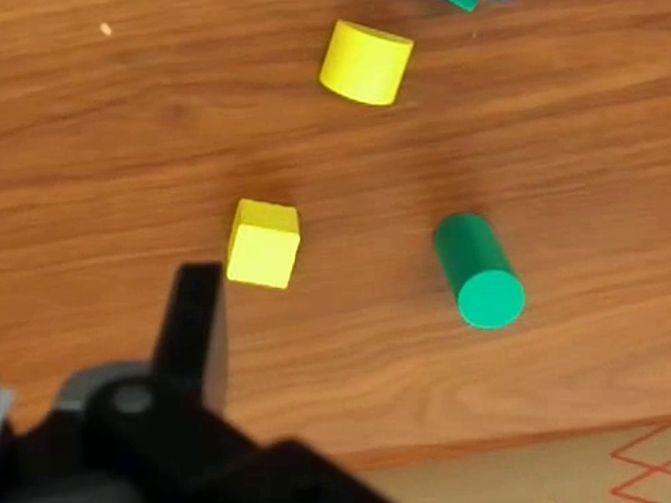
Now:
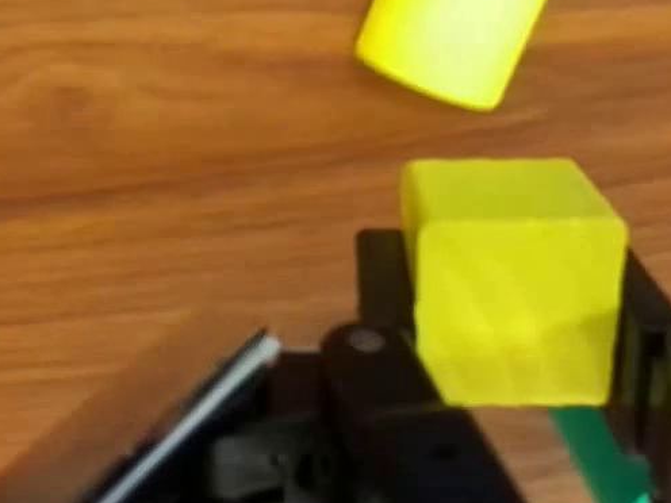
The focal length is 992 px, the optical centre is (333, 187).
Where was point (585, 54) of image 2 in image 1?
[437, 72]
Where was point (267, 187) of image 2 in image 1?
[279, 149]
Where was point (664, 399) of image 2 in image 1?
on the gripper
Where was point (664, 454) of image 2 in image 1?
on the gripper
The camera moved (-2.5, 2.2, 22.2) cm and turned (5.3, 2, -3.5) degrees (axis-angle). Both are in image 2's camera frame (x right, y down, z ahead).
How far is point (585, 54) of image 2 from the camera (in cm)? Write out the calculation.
Same point in image 1: (437, 72)
Lens distortion: small
Without the rotation = (437, 72) rotated by (-5.3, -2, 3.5) degrees = (406, 170)
Shift in x = 406 - 585 = -179 px
Pixels from centre = 406 - 333 = 73 px
Depth = (focal length * move right - pixels from centre * move ahead) / shift = (992 * (-2.5) - 73 * 22.2) / (-179) = (-2480 - 1620.6) / (-179) = -4100.6 / (-179) = 22.9 cm
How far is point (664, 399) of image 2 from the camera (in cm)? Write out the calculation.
Same point in image 1: it moves with the camera, so can't triangulate
Depth by eye: about 13.3 cm
